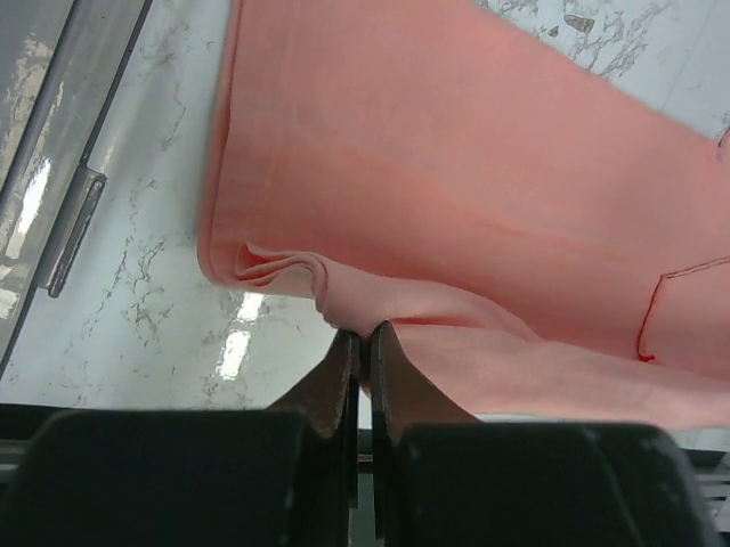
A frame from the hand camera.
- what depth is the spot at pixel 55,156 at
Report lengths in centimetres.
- Around 18.3 centimetres.
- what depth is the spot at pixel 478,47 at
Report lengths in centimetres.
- Around 25.0 centimetres.
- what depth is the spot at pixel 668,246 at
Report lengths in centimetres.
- Around 39.4 centimetres.
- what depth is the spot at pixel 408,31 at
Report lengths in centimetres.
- Around 23.0 centimetres.
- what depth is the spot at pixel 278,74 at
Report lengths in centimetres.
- Around 21.0 centimetres.
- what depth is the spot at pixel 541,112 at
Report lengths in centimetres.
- Around 28.4 centimetres.
